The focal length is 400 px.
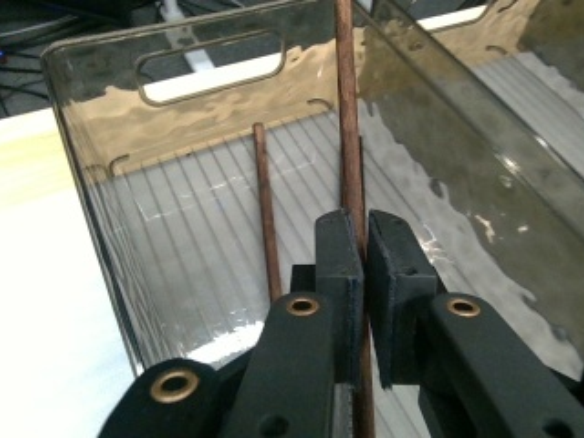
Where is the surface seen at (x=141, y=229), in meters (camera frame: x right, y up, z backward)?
(-0.079, -0.005, -0.216)

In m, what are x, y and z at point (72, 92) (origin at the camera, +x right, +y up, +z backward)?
(-0.103, 0.060, -0.194)

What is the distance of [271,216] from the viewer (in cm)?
22.1

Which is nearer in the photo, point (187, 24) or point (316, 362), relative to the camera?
point (316, 362)

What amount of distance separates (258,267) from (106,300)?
0.07 meters

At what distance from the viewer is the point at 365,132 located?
24.9 centimetres

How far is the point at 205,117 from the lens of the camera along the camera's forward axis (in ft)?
0.78

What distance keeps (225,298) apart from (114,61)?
0.12 m

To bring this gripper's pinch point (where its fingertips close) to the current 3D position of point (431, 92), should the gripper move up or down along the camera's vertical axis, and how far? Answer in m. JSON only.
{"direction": "up", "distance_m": 0.068}

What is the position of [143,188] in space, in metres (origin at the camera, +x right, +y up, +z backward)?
(-0.083, 0.017, -0.229)

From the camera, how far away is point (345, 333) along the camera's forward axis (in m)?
0.08

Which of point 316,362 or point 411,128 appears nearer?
point 316,362

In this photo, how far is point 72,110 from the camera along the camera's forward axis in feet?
0.62

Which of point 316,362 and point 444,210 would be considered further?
point 444,210

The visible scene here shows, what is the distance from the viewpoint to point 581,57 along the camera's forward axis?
0.918 feet

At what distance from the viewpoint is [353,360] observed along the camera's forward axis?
79 millimetres

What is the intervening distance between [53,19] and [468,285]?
4.883ft

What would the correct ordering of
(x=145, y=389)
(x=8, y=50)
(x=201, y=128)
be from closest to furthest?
(x=145, y=389) → (x=201, y=128) → (x=8, y=50)

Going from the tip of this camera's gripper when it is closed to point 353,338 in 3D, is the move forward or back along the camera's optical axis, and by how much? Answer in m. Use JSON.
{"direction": "back", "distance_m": 0.034}

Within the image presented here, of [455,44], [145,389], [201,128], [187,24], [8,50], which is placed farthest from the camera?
[8,50]

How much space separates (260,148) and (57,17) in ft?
4.47

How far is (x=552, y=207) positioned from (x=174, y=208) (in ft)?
0.60

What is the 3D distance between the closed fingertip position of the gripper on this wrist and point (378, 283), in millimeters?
29

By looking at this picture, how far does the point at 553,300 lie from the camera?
159mm

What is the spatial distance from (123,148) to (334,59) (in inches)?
5.41

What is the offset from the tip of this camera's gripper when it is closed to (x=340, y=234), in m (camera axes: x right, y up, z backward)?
(-0.007, 0.004, 0.020)

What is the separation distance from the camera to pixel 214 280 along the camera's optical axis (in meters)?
0.20
